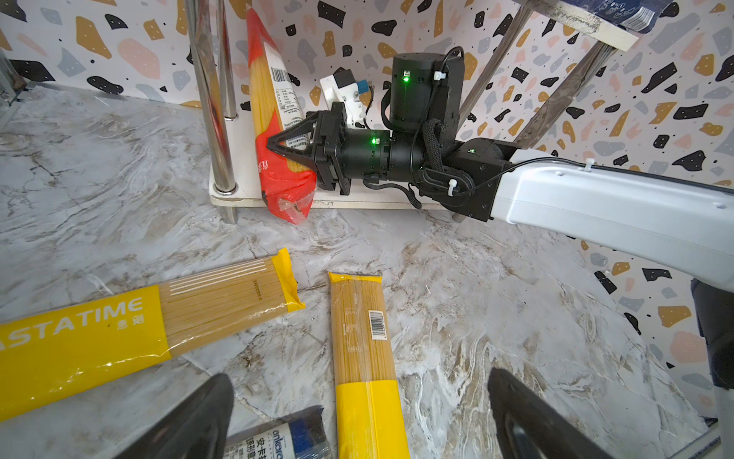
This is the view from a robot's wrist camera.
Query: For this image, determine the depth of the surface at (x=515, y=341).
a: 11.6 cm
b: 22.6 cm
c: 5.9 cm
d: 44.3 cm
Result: d
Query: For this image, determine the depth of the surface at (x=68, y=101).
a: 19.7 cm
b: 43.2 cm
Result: b
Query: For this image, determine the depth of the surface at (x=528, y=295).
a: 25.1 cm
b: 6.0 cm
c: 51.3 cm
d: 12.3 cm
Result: c
